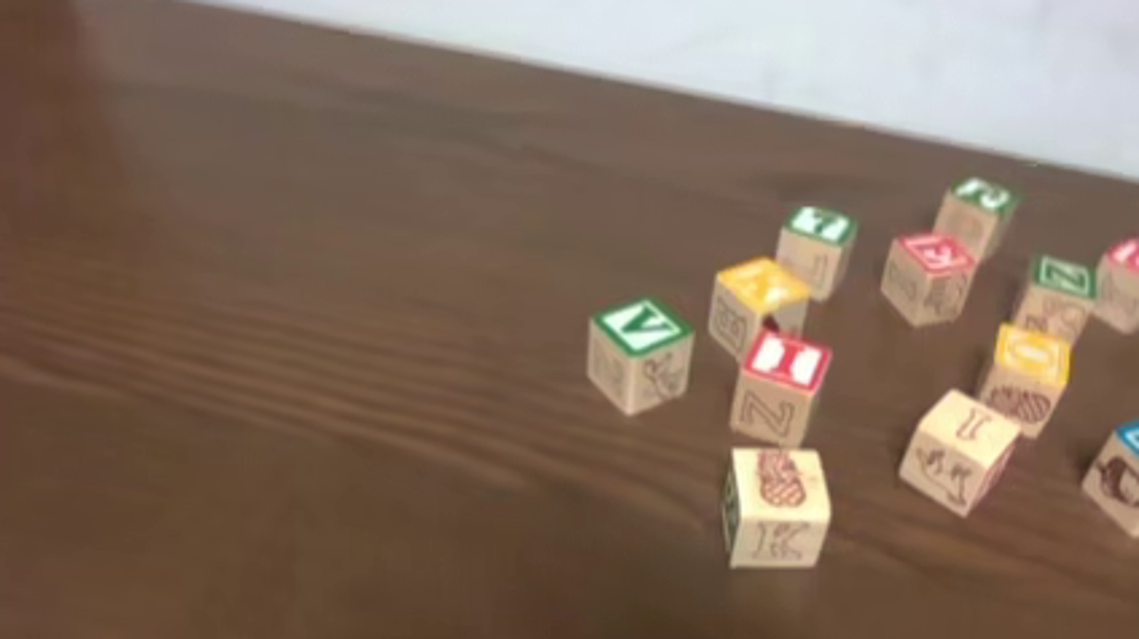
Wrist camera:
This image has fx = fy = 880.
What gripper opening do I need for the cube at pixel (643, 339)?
39 mm

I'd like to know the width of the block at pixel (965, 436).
33 mm

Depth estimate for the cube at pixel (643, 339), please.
334 mm

